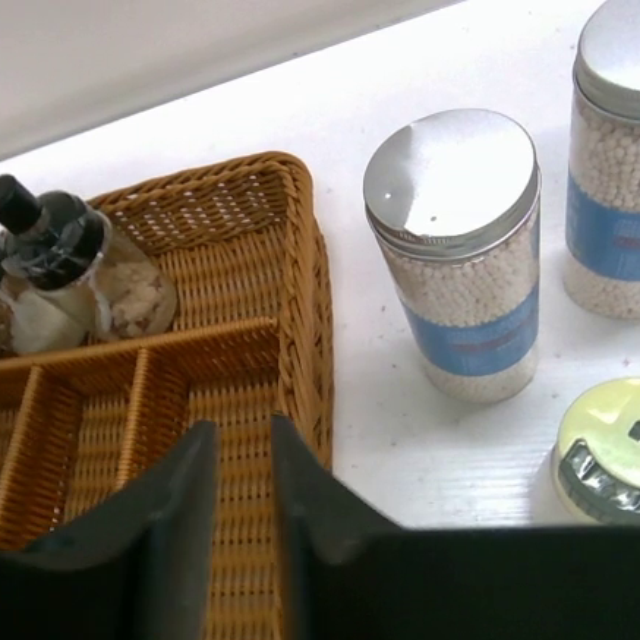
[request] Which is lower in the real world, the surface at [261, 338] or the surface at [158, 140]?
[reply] The surface at [158, 140].
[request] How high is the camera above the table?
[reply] Around 305 mm.
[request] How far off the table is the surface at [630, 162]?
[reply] Around 117 mm.
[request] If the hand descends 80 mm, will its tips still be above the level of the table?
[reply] Yep.
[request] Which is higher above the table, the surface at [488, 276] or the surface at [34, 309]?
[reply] The surface at [488, 276].
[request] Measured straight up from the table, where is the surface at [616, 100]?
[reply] Around 142 mm.
